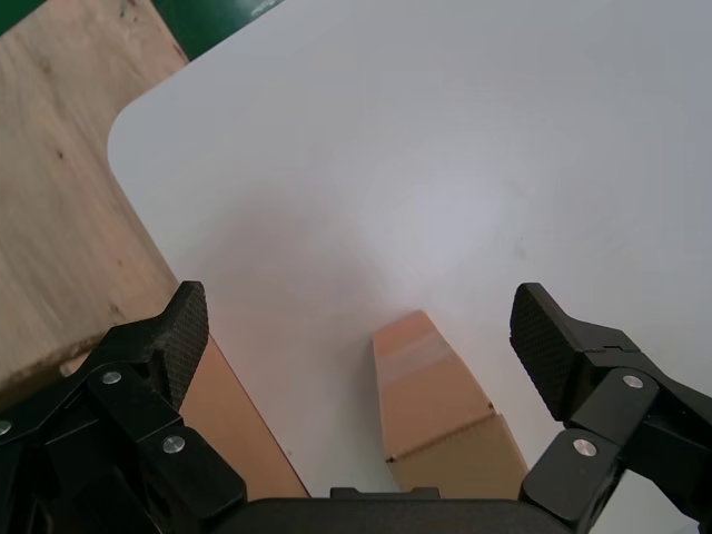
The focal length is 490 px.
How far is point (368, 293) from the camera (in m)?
0.440
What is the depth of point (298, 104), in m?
0.411
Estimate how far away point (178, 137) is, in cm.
41.7
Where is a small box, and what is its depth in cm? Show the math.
Position in the image: (450, 447)
Endpoints: (383, 445), (485, 395)
Apparent size = √((485 - 383)² + (445 - 395)²) = 114 px
Physical size ≈ 5.0 cm
Distance from the camera = focal length · physical size / apparent size = 490 · 5.0 / 114 = 21.5 cm
